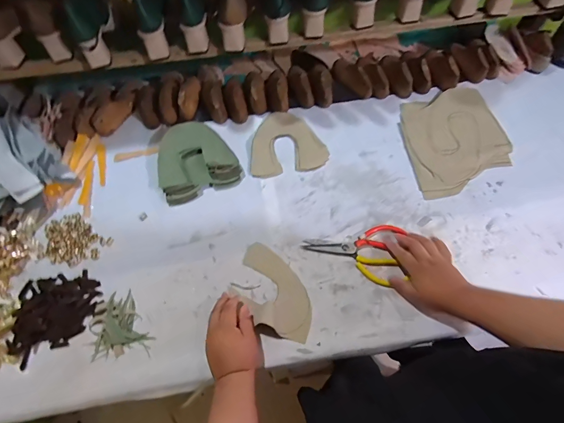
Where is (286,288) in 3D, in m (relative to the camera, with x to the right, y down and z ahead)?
(0.008, 0.145, 0.626)

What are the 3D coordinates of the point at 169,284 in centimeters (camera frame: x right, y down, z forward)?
(-21.8, 14.1, 64.0)

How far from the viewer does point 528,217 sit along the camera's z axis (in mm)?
663

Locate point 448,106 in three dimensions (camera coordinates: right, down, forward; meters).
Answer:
(0.398, -0.251, 0.793)

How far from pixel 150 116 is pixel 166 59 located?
141mm

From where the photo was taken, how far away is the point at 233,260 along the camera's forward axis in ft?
2.17

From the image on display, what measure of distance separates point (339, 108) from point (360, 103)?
0.06 meters

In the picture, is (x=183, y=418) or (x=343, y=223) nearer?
(x=343, y=223)

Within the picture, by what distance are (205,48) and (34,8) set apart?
35.9 centimetres

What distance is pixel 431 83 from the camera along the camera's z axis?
81.0 cm

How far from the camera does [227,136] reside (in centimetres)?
80.4

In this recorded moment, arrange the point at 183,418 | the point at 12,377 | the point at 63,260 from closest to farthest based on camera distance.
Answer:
1. the point at 12,377
2. the point at 63,260
3. the point at 183,418

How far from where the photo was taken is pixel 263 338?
58.6cm

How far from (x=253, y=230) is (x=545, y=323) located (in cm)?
48.5

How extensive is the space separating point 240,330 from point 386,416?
10.75 inches

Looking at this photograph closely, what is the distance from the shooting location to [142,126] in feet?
2.69

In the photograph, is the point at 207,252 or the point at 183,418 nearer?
the point at 207,252

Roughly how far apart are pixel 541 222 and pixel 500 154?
165 mm

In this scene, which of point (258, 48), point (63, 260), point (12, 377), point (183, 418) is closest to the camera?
point (12, 377)

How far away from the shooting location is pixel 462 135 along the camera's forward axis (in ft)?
2.45

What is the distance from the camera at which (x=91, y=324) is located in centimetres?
61.8

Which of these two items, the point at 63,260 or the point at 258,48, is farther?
the point at 258,48

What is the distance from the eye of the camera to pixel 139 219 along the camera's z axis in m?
0.71
